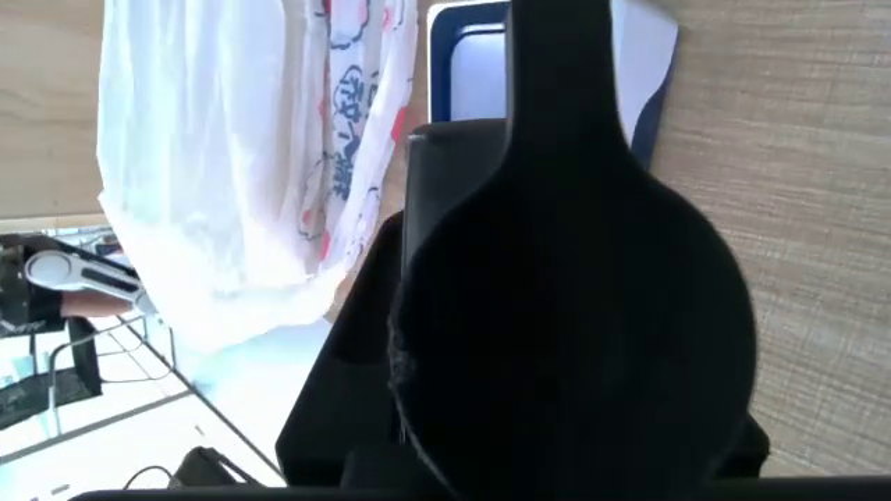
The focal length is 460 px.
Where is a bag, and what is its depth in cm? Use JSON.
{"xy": [255, 89], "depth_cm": 36.5}
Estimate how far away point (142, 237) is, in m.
0.317
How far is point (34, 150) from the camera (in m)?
0.557
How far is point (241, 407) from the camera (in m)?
2.494
